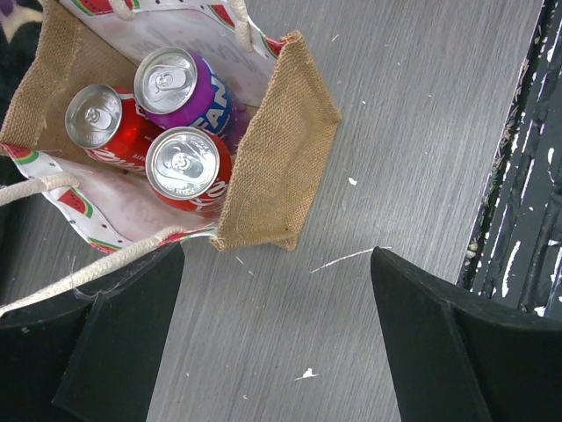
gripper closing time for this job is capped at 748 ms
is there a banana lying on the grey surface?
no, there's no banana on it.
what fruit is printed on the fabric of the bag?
watermelon slices
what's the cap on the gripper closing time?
748 ms
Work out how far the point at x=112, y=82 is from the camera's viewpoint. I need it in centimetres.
31.0 cm
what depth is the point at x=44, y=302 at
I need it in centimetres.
8.1 cm
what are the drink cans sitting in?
an open bag
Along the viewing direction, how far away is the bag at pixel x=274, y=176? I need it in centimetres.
24.9 cm
